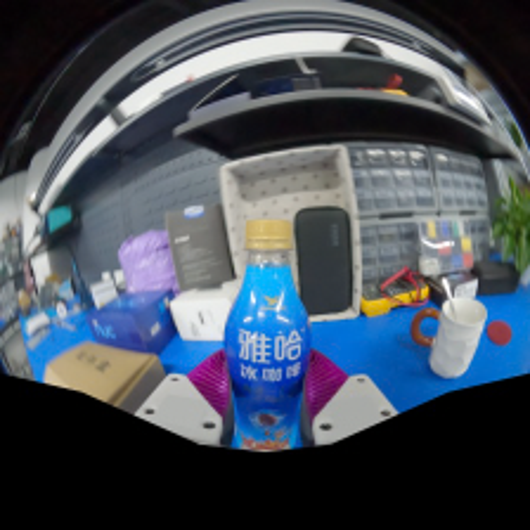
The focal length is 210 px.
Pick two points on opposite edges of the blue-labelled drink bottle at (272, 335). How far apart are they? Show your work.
Actual size ≈ 4.3 cm
Edges: (225, 335), (308, 335)
Size in the image = 308 - 225 = 83 px
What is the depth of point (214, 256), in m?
0.438
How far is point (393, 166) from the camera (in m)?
0.359
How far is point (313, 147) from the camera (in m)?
0.310
